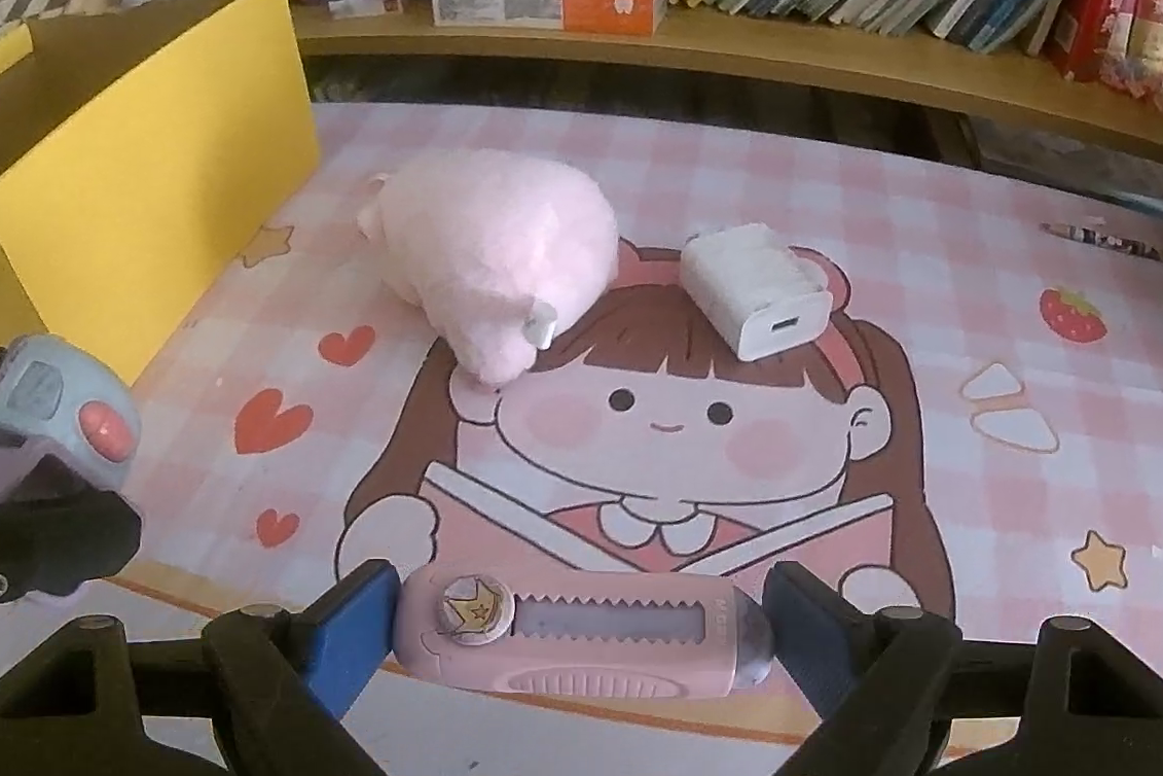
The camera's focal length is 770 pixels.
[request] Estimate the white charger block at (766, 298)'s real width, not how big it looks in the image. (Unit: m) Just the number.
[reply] 0.059
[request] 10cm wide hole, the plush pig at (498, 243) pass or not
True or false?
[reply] true
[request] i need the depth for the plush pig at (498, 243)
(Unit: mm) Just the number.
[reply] 256
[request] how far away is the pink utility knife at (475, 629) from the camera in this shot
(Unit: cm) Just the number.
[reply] 12.9
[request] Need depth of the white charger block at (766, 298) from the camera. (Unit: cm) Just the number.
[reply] 28.8
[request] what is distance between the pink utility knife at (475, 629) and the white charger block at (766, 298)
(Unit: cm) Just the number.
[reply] 19.9
